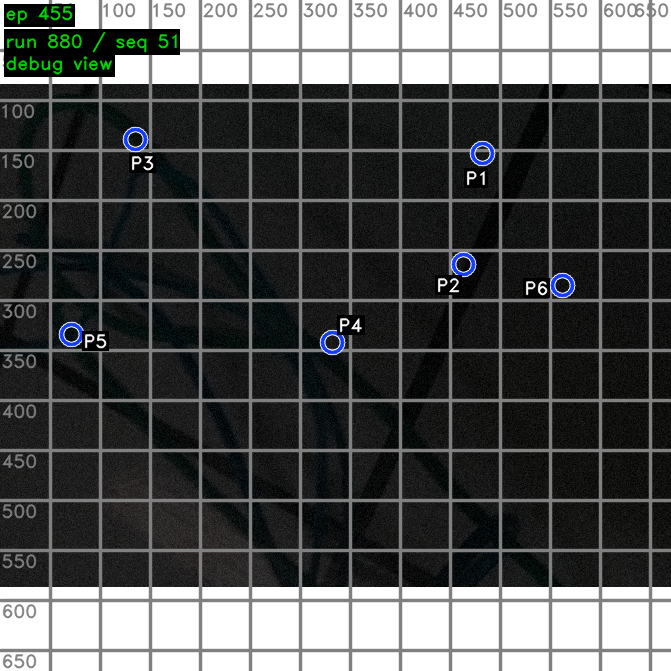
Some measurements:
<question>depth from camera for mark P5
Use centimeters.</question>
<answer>17.6cm.</answer>
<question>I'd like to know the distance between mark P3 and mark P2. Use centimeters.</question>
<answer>7.8cm.</answer>
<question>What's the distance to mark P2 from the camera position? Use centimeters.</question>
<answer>14.9cm.</answer>
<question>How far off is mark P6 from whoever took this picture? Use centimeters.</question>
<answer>14.3cm.</answer>
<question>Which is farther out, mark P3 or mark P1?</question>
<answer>Mark P3.</answer>
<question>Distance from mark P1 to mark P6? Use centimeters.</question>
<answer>2.9cm.</answer>
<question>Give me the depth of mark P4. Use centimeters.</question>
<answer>15.7cm.</answer>
